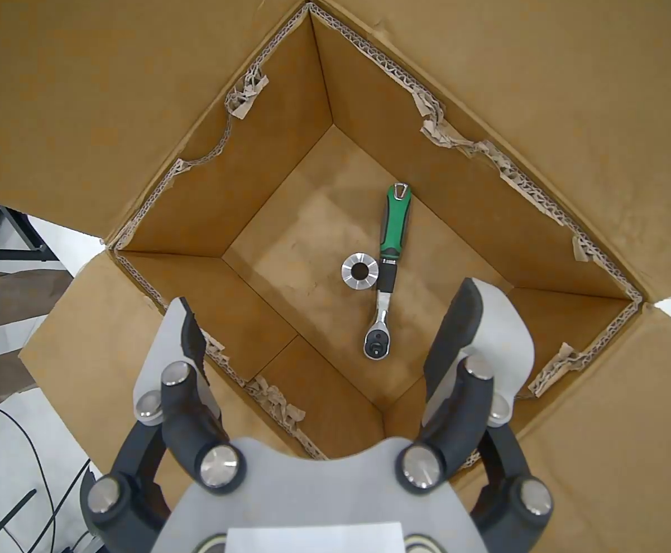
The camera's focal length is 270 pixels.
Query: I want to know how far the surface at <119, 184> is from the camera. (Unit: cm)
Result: 18.6 cm
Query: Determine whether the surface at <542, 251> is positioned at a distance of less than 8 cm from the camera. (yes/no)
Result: no
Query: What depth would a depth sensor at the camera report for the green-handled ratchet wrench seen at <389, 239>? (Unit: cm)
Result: 30.5 cm
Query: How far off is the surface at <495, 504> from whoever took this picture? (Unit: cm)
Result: 6.7 cm
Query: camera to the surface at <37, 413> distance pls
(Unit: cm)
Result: 108.5 cm
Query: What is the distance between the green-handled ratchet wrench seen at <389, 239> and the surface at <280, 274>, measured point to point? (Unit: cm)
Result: 14.1 cm
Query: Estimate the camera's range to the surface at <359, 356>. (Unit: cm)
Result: 33.3 cm
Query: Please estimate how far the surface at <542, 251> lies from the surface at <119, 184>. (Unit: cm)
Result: 32.2 cm
